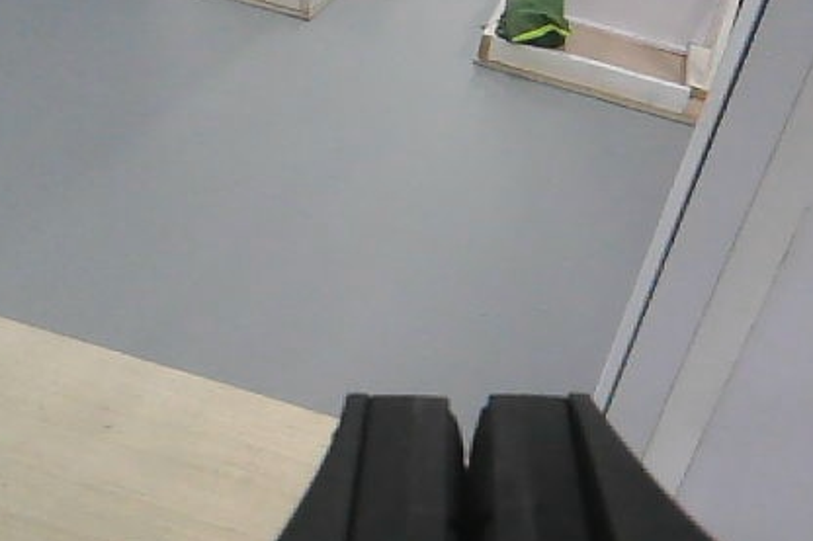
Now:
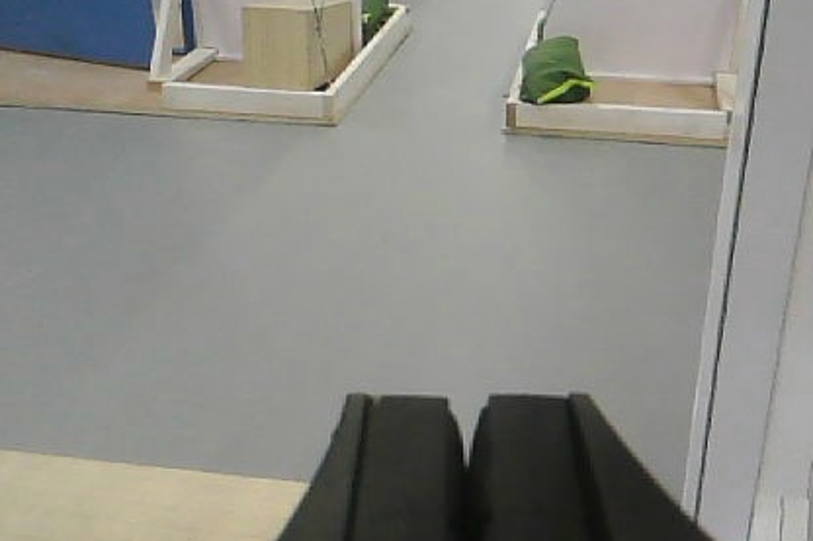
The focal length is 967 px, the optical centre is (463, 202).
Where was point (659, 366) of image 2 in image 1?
[570, 330]
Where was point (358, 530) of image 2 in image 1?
on the gripper
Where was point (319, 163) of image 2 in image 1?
[286, 57]
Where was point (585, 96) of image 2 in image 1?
[559, 44]
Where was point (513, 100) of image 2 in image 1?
[489, 32]
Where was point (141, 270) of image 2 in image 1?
[91, 135]
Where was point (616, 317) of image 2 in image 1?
[541, 274]
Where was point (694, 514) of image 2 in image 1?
hidden
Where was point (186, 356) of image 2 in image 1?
[122, 233]
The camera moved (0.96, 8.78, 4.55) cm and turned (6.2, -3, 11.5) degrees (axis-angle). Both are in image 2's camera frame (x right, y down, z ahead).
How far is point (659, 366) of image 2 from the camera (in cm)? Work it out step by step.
Same point in image 1: (570, 330)
Lens distortion: small
Without the rotation = (570, 330) rotated by (-6.2, 3, -11.5) degrees = (659, 409)
Parallax in y = 409 − 366 = 43 px
Pixels from centre = 409 − 202 = 207 px
Depth = (focal length × move down − pixels from centre × move ahead) ÷ parallax = (967 × 8.78 − 207 × 4.55) ÷ 43 = (8490.26 − 941.85) ÷ 43 = 7548.41 ÷ 43 = 175.5 cm
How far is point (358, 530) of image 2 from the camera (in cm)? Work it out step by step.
Same point in image 1: it moves with the camera, so can't triangulate
Depth by eye ≈ 8.5 cm
